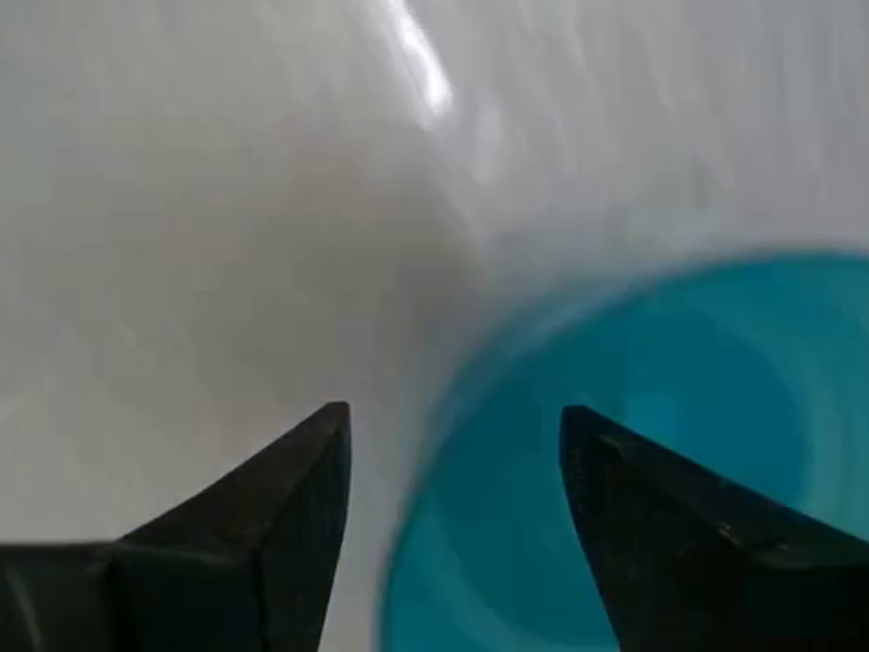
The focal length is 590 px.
**Question:** L/R offset to the slate blue plastic bowl @ (784, 361) from the tips?
**Answer:** Right 8.0cm

**Question:** Looking at this photo, what's the depth of the slate blue plastic bowl @ (784, 361)?
**Answer:** 13.6cm

